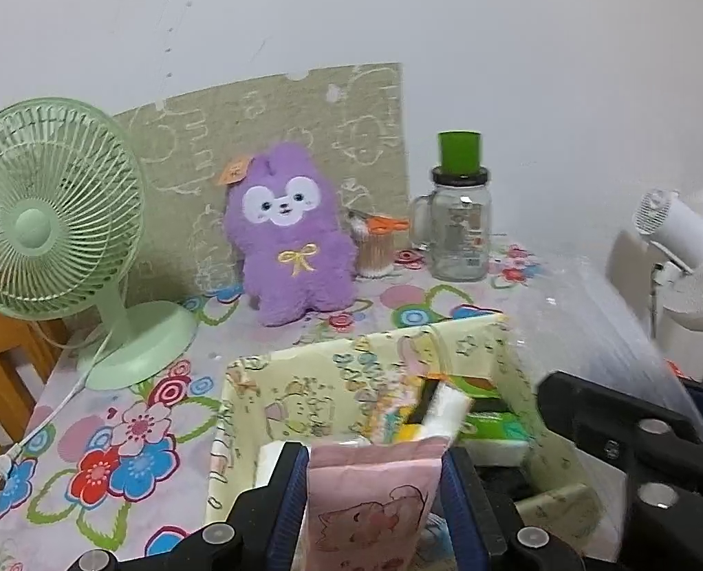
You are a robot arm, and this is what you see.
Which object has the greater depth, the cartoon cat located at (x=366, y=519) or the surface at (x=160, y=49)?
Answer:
The surface at (x=160, y=49)
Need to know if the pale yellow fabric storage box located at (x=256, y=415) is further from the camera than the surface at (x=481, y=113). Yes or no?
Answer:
No
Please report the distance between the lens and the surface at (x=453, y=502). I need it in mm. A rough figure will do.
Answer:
92 mm
